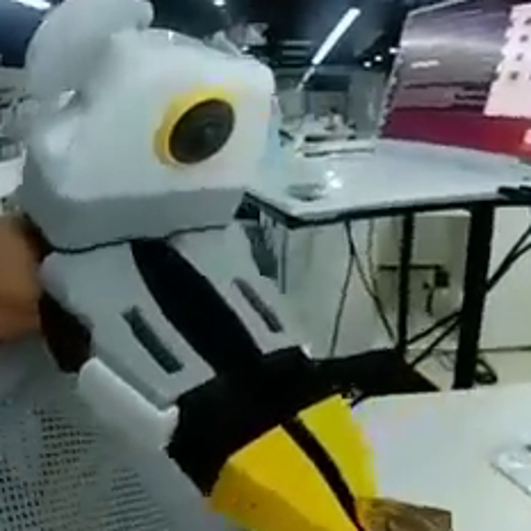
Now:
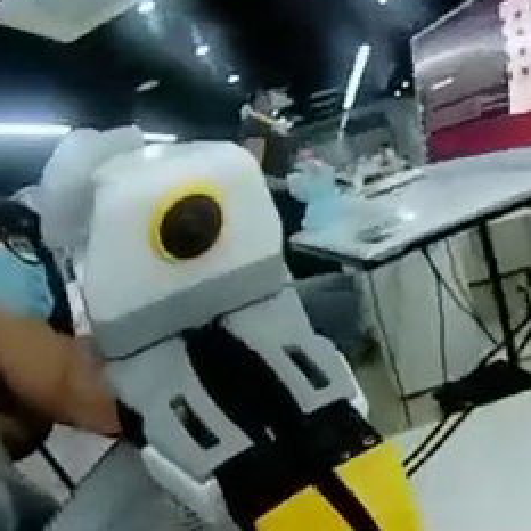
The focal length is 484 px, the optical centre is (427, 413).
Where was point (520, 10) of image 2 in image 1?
out of view
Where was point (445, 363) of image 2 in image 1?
[335, 338]
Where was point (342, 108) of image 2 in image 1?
[310, 62]
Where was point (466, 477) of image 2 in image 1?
hidden
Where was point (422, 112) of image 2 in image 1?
[393, 86]
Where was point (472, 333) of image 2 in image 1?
[369, 316]
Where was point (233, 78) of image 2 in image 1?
[219, 2]
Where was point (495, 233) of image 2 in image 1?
[420, 224]
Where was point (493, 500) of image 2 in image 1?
hidden
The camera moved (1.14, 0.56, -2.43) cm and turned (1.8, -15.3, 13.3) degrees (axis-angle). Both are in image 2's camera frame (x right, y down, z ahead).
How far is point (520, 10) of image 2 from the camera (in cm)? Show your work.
Match in image 1: out of view, so can't triangulate
Depth ≈ 37.8 cm
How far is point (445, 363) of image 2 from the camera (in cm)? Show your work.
Match in image 1: (335, 338)
Lens distortion: small
Without the rotation = (335, 338) rotated by (-1.8, 15.3, -13.3) degrees = (452, 363)
Shift in x = 452 - 445 = 7 px, too small to triangulate
Depth ≈ 190.8 cm
